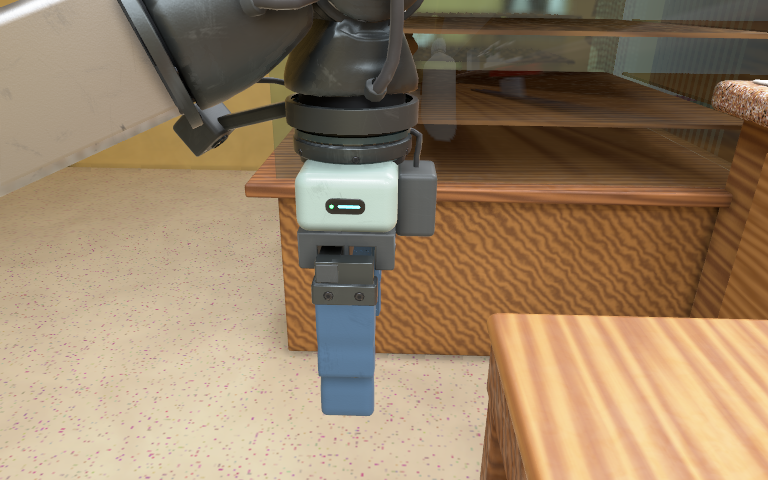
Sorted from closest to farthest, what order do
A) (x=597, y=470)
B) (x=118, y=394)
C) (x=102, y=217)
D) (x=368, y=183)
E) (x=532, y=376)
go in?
1. (x=368, y=183)
2. (x=597, y=470)
3. (x=532, y=376)
4. (x=118, y=394)
5. (x=102, y=217)

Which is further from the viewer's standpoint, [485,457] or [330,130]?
[485,457]

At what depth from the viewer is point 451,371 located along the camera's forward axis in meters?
2.182

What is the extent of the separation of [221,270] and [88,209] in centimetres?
147.1

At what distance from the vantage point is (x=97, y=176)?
448.1 cm

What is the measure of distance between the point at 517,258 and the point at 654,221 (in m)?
0.510

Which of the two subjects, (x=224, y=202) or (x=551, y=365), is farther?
(x=224, y=202)

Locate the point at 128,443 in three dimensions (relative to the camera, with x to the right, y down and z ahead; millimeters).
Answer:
(-843, 671, 1809)

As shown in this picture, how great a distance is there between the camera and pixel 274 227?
11.585ft

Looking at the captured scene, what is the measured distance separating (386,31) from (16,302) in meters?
2.983

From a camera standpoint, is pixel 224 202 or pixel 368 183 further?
pixel 224 202

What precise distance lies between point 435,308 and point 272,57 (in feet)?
6.547

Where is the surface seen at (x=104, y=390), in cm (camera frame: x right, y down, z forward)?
(-104.5, 56.3, 205.0)

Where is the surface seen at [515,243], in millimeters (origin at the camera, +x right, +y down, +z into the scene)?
(495, 13, 2065)

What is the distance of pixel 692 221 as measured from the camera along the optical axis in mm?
2011

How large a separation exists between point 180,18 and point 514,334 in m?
0.786

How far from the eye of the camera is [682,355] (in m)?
0.853

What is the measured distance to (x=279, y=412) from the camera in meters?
1.953

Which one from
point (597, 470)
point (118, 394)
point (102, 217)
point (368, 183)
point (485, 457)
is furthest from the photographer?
point (102, 217)

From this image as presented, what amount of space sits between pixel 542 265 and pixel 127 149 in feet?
12.676

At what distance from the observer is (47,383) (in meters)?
2.083

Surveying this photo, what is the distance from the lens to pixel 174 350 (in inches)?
90.08

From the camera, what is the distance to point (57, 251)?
315.9 centimetres
